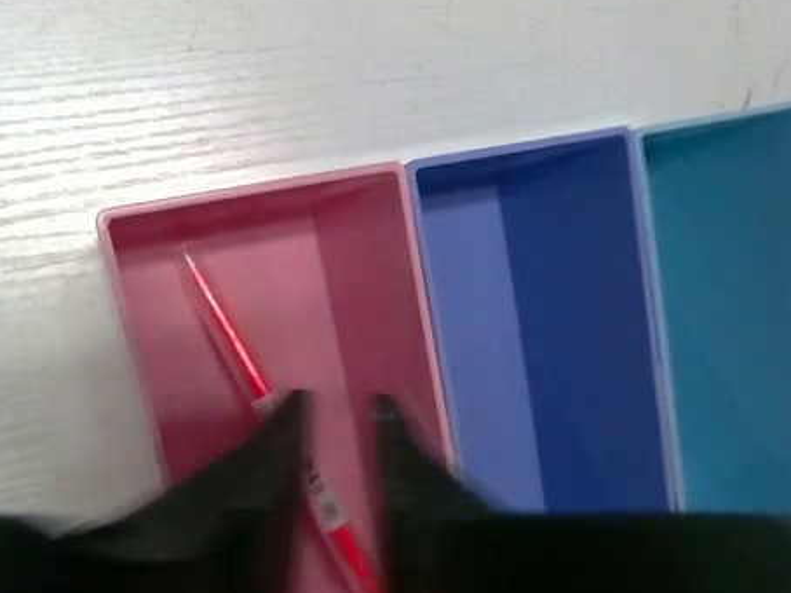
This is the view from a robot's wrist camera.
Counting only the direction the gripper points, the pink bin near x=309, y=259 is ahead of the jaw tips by 8.6 cm.
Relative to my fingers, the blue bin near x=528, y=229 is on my right.
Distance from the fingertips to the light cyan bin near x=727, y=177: 19.0 cm.
